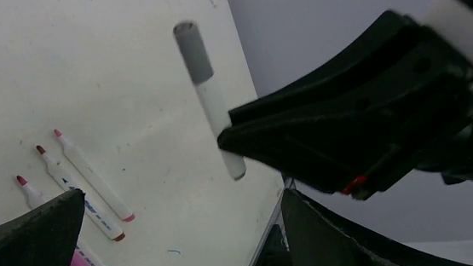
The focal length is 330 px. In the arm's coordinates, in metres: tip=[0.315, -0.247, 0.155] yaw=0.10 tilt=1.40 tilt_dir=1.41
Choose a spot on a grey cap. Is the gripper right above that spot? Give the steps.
Grey cap: pixel (193, 54)
Going straight down, the gripper lands at: (5, 222)
Error right in the image ≈ -0.012 m (as if seen from straight overhead; perspective puts the point's pixel right of the landing spot)
Error up in the image ≈ 0.062 m
Image right, in the arm's axes = (cos(yaw), sin(yaw)) = (cos(0.10), sin(0.10)) = (0.995, 0.100)
Image up, in the arm's axes = (-sin(yaw), cos(yaw)) = (-0.100, 0.995)
Move = error right * image right + error up * image up = -0.012 * (0.995, 0.100) + 0.062 * (-0.100, 0.995) = (-0.018, 0.060) m
Target = tip + move = (0.315, -0.247) + (-0.018, 0.060) = (0.297, -0.187) m
Length of the move = sqrt((-0.018)^2 + 0.060^2) = 0.063 m
Lined up (within 0.02 m)? 0.063 >= 0.02, so no
